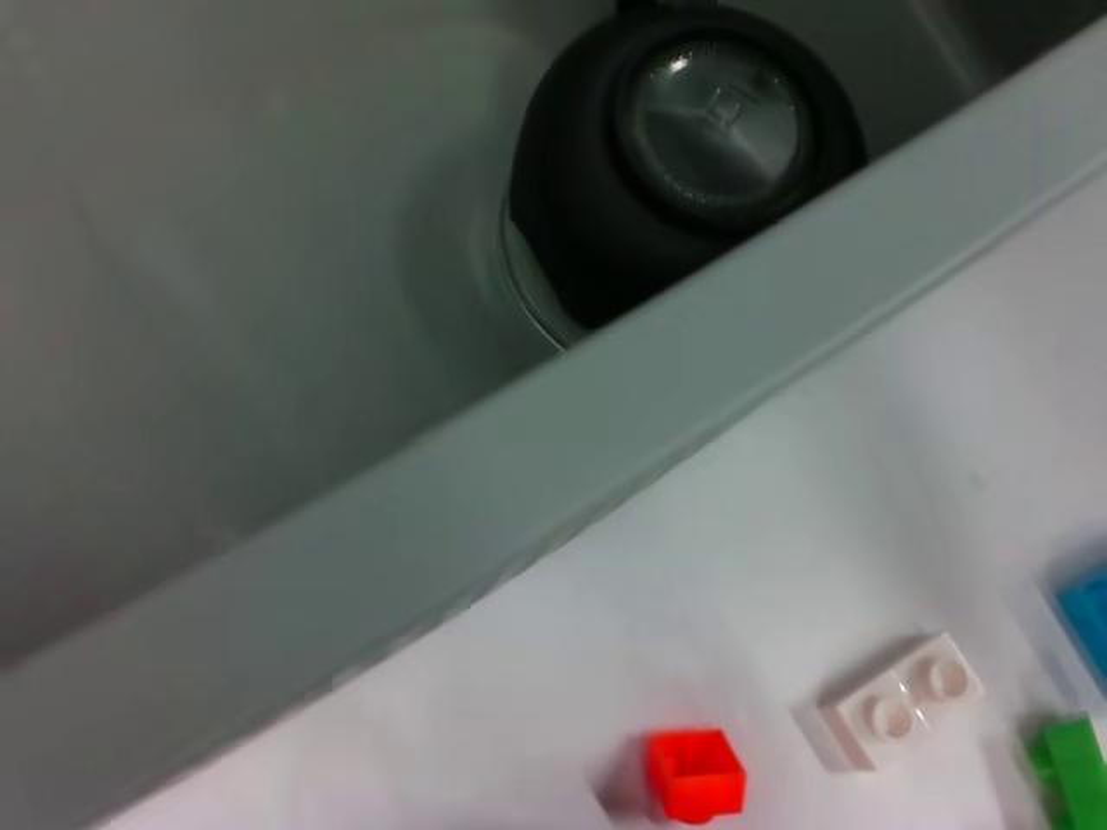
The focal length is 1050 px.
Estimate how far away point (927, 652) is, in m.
0.228
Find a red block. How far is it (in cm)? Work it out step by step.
Pixel: (694, 770)
Opposite edges: (649, 780), (746, 775)
Size in pixels = √((746 − 649)² + (780 − 775)²) = 97 px
True size ≈ 2.0 cm
Depth = focal length × true size / size in pixels = 1050 × 2.0 / 97 = 21.6 cm
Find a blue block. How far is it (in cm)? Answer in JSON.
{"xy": [1081, 600], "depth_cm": 23.4}
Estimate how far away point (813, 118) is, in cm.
21.0
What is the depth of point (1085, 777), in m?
0.219
